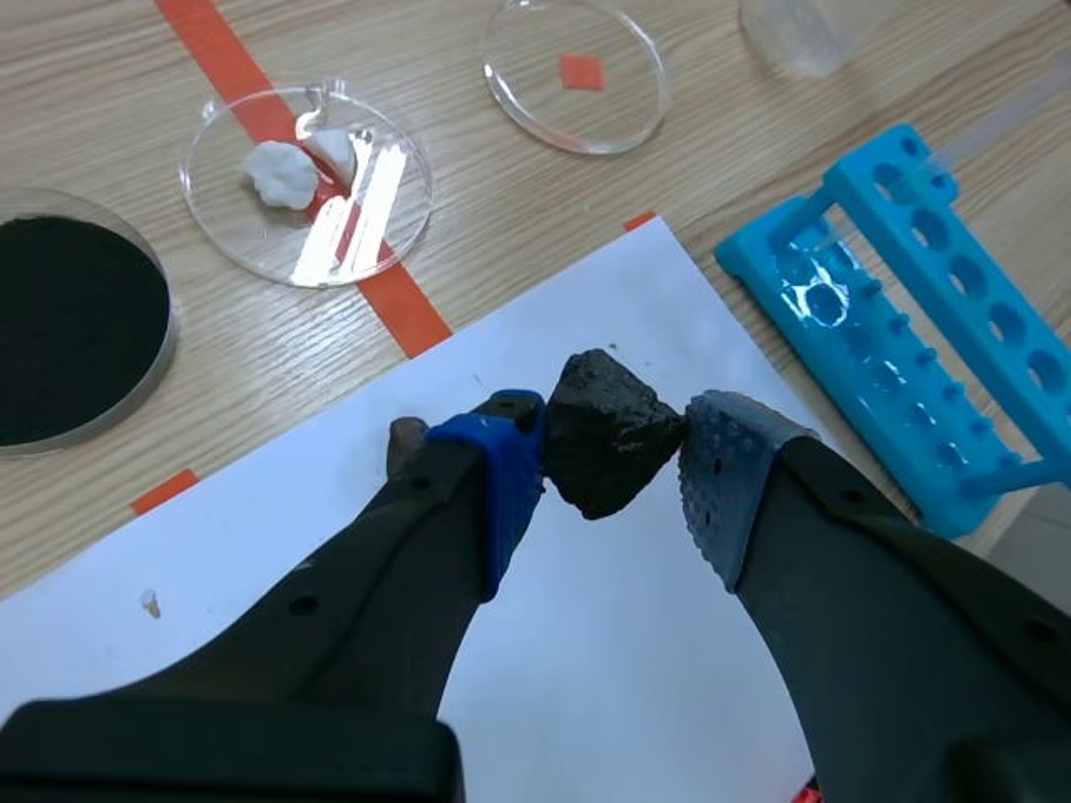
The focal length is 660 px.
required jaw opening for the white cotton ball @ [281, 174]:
1.0 inches
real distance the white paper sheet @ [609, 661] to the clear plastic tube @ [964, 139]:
8.5 inches
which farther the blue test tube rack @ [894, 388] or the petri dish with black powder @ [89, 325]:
The blue test tube rack
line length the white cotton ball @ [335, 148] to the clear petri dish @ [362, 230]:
1.3 inches
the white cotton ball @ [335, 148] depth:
9.9 inches
